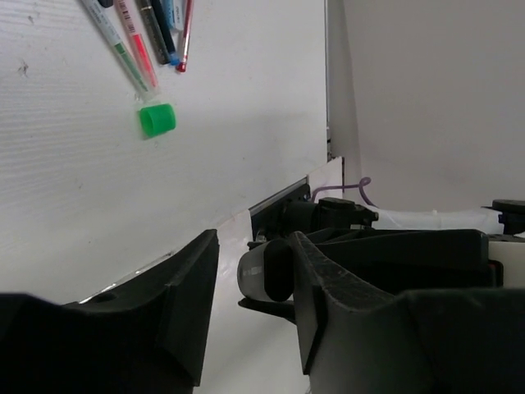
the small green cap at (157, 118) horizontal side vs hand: left
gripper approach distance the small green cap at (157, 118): 17 centimetres
